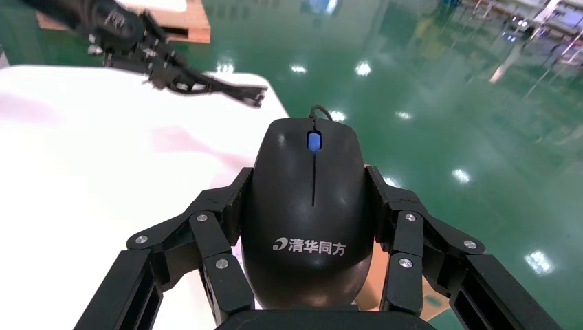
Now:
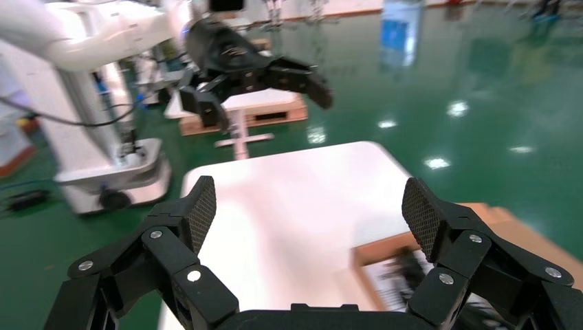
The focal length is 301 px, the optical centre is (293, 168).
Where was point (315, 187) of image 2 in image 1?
[184, 116]
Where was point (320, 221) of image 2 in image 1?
[179, 156]
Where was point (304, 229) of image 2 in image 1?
[156, 165]
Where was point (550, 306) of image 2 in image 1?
on the gripper
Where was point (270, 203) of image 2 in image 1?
[117, 128]
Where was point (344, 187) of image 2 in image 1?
[220, 121]
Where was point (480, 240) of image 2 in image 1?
on the gripper
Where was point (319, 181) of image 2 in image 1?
[191, 109]
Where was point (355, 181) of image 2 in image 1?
[234, 117]
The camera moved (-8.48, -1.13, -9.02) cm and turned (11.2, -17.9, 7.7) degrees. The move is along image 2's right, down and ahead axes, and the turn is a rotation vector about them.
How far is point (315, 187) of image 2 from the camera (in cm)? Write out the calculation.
Same point in image 1: (184, 116)
Lens distortion: small
Corrected for the turn = (184, 116) rotated by (-11.2, 17.9, -7.7) degrees = (281, 185)
Disparity in x = 281 − 315 = -34 px
Pixels from centre = 281 − 293 = -12 px
Depth = (focal length × move right − pixels from centre × move ahead) / disparity = (301 × (-8.48) − (-12) × (-9.02)) / (-34) = (-2552.48 − 108.24) / (-34) = -2660.72 / (-34) = 78.3 cm
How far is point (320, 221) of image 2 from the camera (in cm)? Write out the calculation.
Same point in image 1: (179, 156)
Lens distortion: small
Corrected for the turn = (179, 156) rotated by (-11.2, 17.9, -7.7) degrees = (280, 223)
Disparity in x = 280 − 320 = -40 px
Pixels from centre = 280 − 293 = -13 px
Depth = (focal length × move right − pixels from centre × move ahead) / disparity = (301 × (-8.48) − (-13) × (-9.02)) / (-40) = (-2552.48 − 117.26) / (-40) = -2669.74 / (-40) = 66.7 cm
